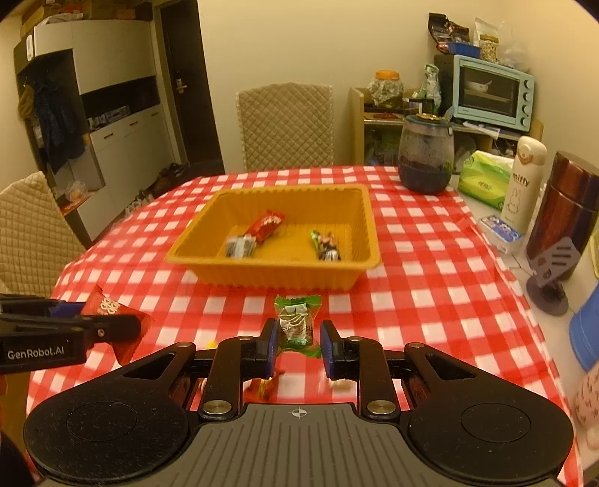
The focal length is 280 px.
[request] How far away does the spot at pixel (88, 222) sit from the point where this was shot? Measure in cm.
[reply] 176.1 cm
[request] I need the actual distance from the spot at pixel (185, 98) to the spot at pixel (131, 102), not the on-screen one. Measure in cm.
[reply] 66.7 cm
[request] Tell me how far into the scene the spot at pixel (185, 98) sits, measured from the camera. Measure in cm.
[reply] 266.1 cm
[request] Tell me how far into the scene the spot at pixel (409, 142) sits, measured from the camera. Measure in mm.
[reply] 511 mm
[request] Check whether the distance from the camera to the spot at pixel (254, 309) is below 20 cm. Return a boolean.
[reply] False
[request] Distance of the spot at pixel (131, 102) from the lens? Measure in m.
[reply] 2.203 m
